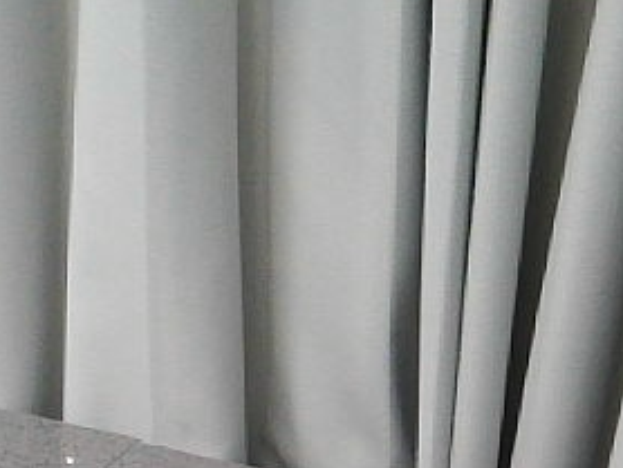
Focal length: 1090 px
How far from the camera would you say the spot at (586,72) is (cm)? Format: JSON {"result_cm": 65.0}
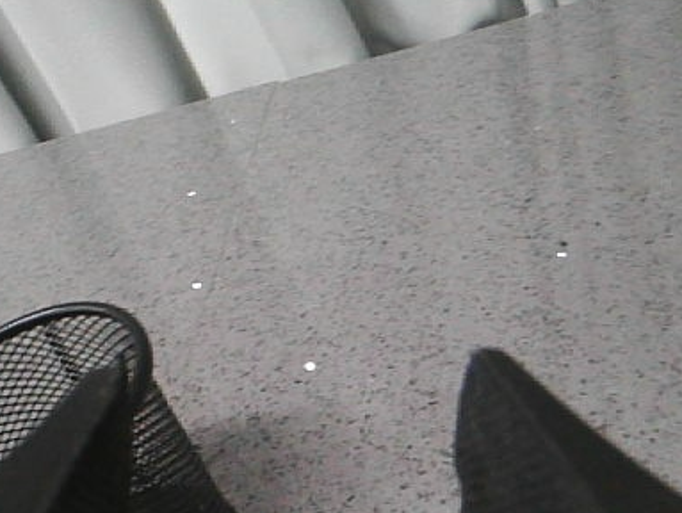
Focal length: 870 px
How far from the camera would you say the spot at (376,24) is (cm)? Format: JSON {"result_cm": 66.7}
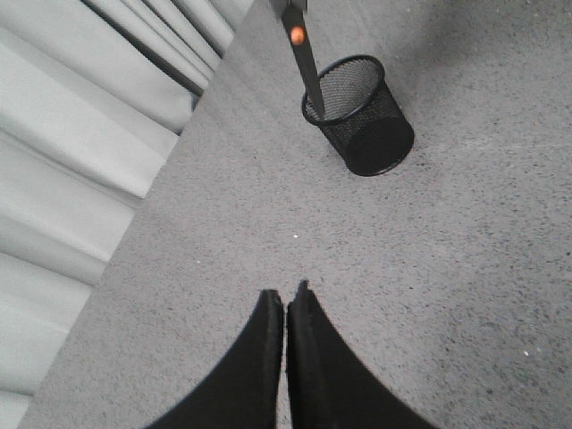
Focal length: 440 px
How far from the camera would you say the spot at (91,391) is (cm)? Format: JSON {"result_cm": 53.6}
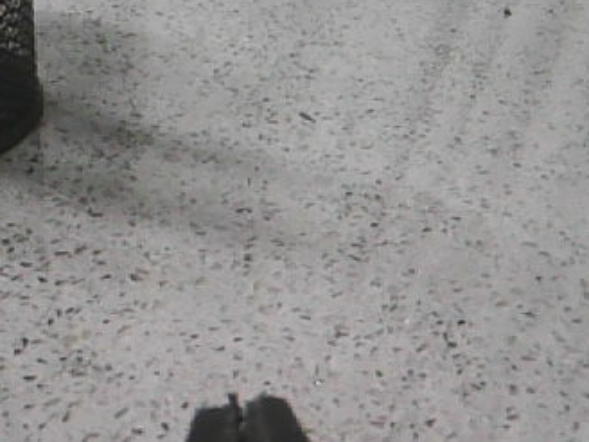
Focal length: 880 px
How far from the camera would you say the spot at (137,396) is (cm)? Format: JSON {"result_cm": 17.4}
